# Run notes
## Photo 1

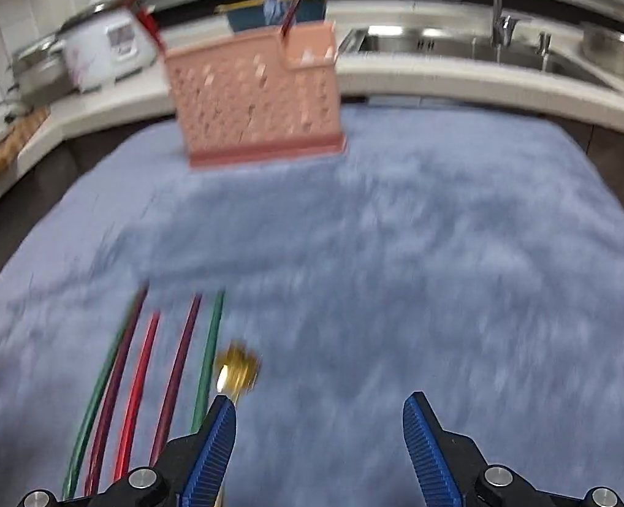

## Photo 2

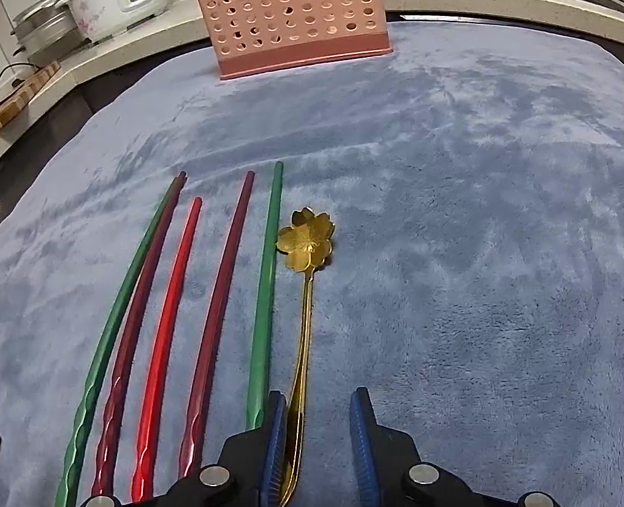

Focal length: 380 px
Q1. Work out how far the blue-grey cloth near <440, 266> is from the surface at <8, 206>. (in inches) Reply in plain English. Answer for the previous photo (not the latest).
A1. Just about 28.5 inches.

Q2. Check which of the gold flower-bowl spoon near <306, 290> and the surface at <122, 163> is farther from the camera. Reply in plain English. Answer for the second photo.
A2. The surface at <122, 163> is further.

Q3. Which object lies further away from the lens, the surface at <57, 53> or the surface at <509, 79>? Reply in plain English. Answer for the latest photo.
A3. I think the surface at <57, 53>.

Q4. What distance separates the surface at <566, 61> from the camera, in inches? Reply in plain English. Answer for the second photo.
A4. About 11.4 inches from the camera.

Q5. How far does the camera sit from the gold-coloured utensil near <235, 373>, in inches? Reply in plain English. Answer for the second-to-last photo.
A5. The depth is 7.9 inches.

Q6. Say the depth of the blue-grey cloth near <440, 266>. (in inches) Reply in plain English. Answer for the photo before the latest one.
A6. Roughly 9.7 inches.

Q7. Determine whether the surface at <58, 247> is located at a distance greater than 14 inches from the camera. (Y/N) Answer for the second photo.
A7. N.

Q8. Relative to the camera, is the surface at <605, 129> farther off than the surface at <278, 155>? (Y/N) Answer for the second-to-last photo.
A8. Y.

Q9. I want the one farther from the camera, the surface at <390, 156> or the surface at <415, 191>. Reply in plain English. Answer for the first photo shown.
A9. The surface at <390, 156>.

